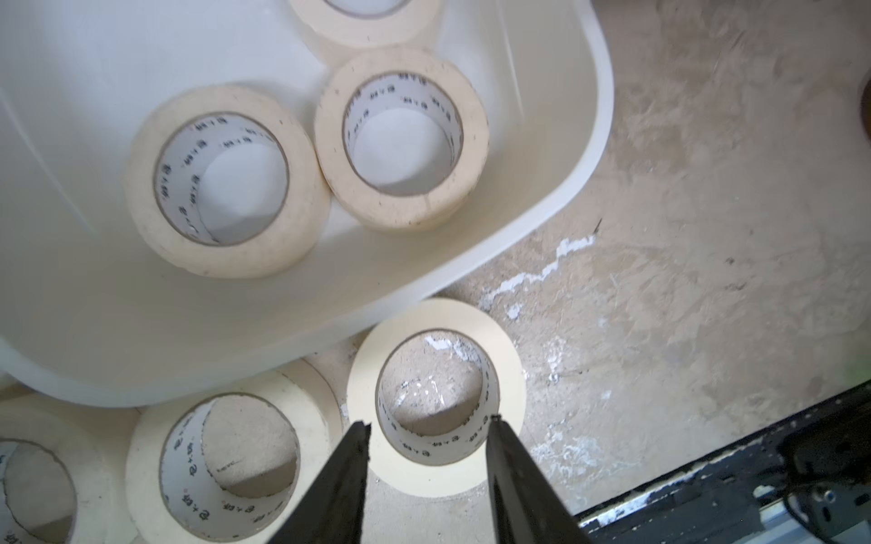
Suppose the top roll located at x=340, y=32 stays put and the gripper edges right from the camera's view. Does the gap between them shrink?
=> no
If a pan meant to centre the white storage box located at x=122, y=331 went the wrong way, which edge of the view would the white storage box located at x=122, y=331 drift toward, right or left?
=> left
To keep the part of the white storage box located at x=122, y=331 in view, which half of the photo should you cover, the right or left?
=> right
